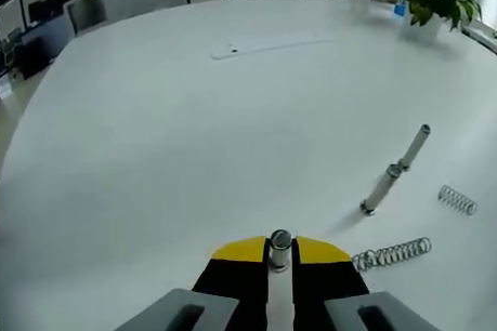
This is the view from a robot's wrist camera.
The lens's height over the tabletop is 17.6 cm.
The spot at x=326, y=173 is 0.0 cm above the tabletop.
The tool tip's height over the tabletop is 5.5 cm.
